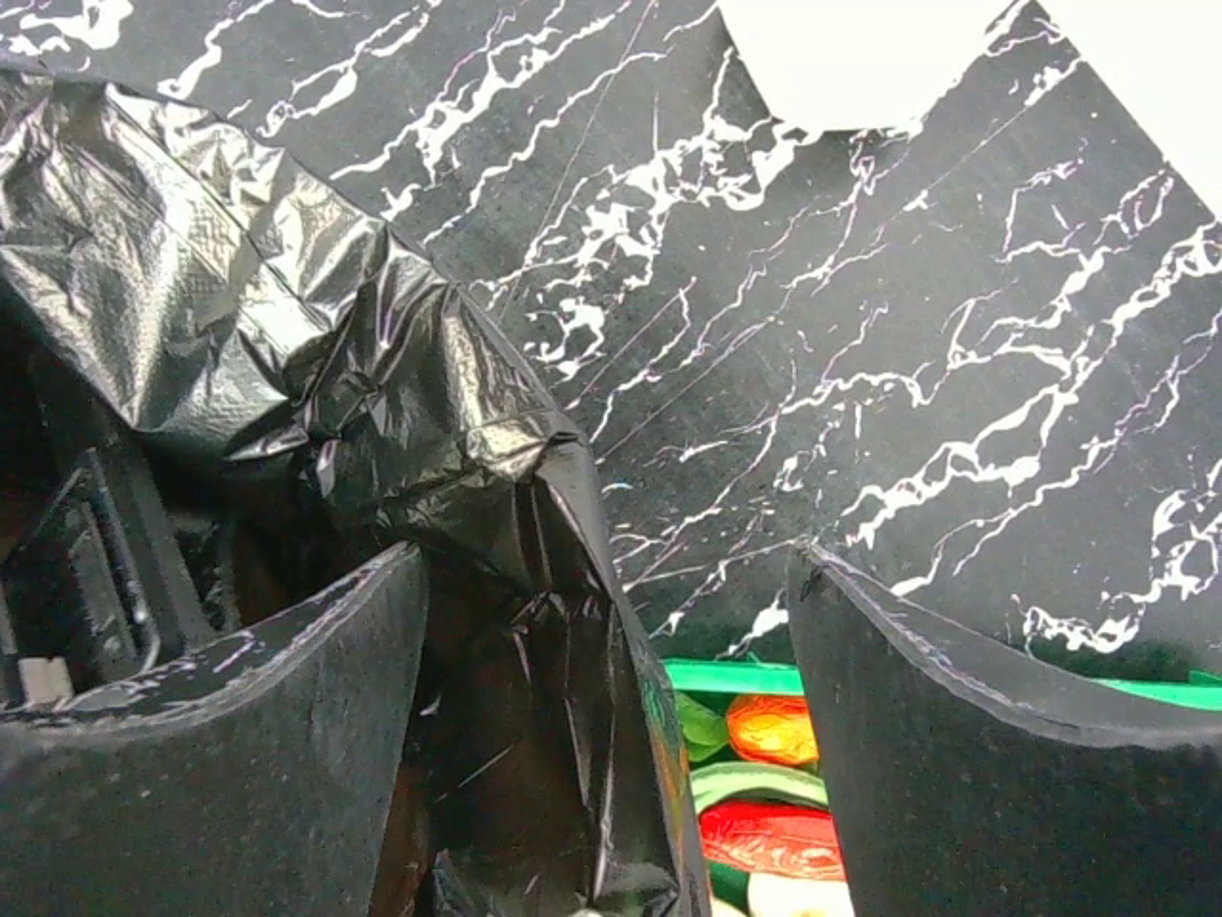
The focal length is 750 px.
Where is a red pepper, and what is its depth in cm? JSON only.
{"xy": [749, 835], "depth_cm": 35.3}
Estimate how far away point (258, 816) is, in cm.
7.8
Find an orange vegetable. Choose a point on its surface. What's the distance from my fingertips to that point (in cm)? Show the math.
Where the fingertips would meet: at (609, 564), depth ≈ 14.9 cm
Orange vegetable: at (770, 725), depth ≈ 35.4 cm
Ahead = object depth - fingertip depth = 35.4 - 14.9 = 20.5 cm
Right of the fingertips ≈ 7.4 cm
Down from the fingertips ≈ 10.3 cm
Total distance = √(ahead² + right² + down²) = √(20.5² + 7.4² + 10.3²) = 24.1 cm
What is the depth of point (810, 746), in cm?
35.5
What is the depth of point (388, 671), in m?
0.12
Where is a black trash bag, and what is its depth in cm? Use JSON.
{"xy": [291, 362], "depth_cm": 13.3}
